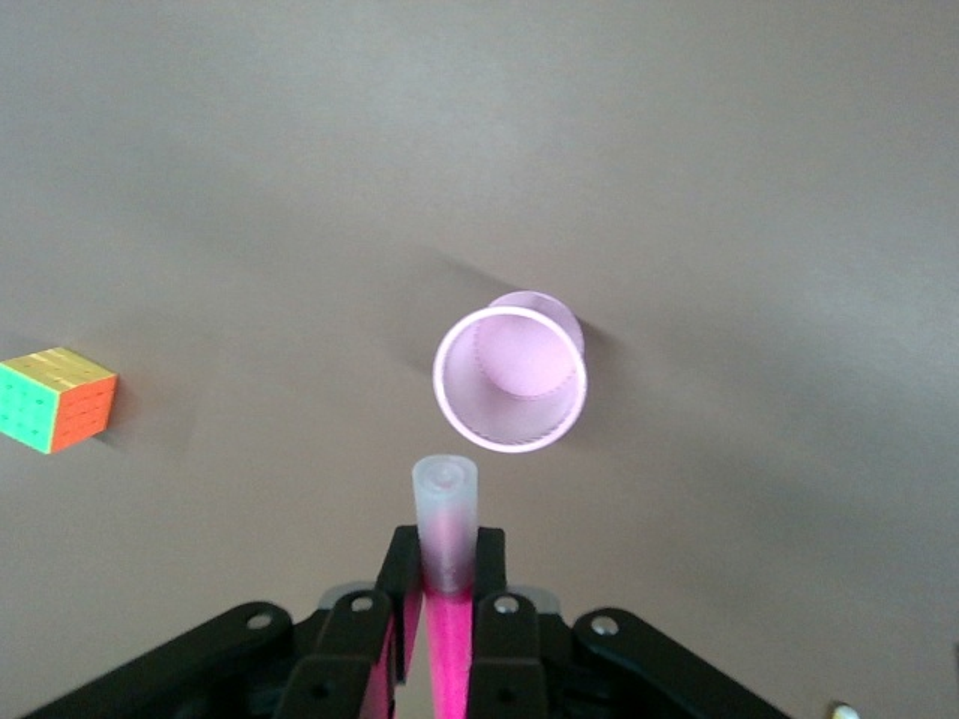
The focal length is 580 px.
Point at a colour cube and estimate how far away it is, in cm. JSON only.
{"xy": [56, 397], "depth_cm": 45.6}
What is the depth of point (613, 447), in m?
0.440
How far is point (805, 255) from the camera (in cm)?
38.1
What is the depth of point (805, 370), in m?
0.399
